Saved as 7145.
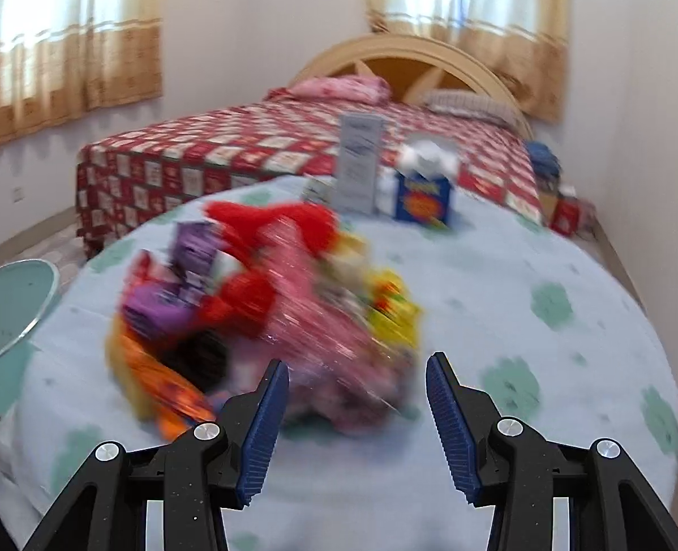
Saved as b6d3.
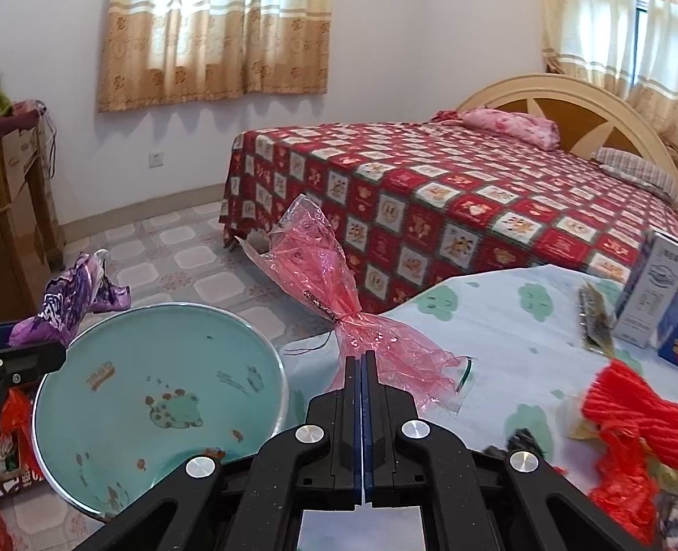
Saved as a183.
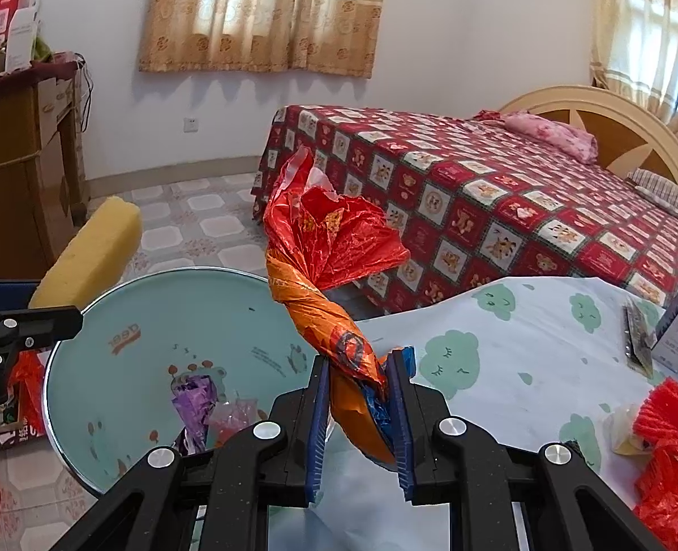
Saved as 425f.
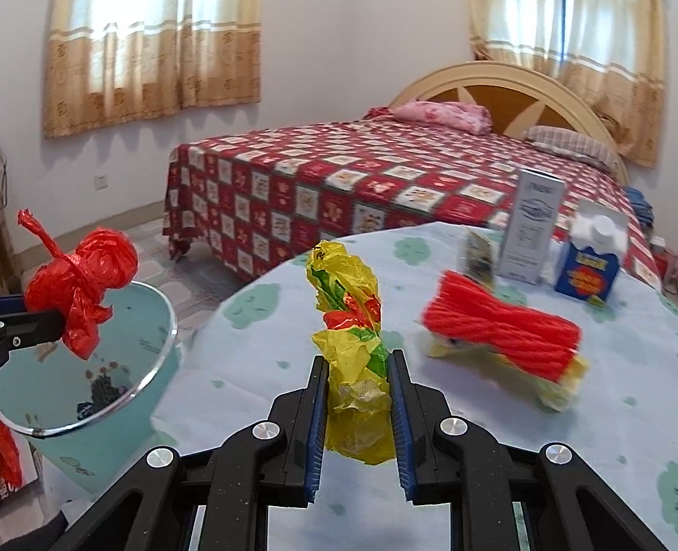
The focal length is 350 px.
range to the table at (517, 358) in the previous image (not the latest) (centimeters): 24.5
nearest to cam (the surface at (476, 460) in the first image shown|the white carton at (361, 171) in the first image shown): surface at (476, 460) in the first image shown
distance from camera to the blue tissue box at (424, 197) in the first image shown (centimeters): 41.4
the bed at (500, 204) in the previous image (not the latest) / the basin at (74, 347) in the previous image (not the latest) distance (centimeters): 69.8
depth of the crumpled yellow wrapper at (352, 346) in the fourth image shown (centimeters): 11.2
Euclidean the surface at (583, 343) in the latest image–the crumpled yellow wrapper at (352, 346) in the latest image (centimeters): 28.9
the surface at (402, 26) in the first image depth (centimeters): 210.9
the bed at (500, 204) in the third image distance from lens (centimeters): 62.8
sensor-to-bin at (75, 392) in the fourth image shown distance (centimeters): 34.1
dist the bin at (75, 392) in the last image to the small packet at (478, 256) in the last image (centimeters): 54.2
